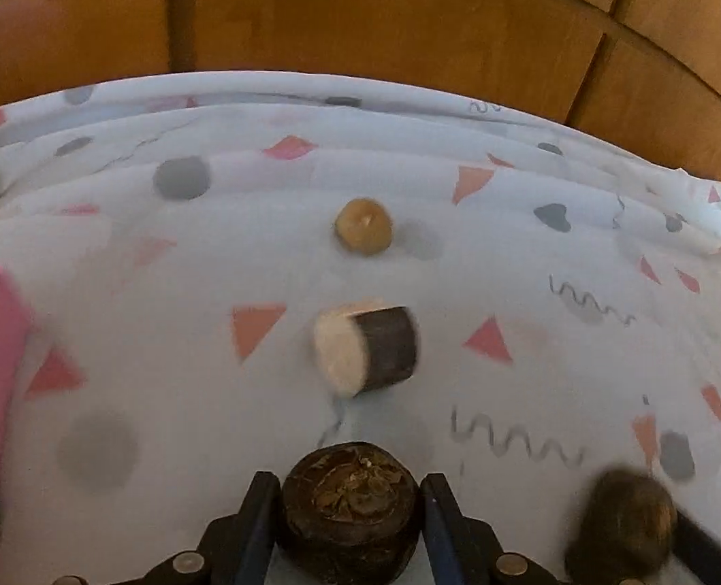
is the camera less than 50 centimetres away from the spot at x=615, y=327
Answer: Yep
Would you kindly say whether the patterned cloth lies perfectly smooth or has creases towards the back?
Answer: It has creases
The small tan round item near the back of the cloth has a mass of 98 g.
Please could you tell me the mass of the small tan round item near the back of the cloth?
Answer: The small tan round item has a mass of 98 g.
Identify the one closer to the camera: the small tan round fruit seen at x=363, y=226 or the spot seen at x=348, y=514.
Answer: The spot seen at x=348, y=514
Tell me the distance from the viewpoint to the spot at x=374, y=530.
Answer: Approx. 9.0 centimetres
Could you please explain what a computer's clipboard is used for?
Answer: A clipboard temporarily holds copied or cut data so that it can be pasted elsewhere.
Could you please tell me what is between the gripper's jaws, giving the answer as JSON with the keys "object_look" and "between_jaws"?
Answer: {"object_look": "dark brown, round item", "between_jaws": true}
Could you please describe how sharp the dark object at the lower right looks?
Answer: Blurry and out of focus
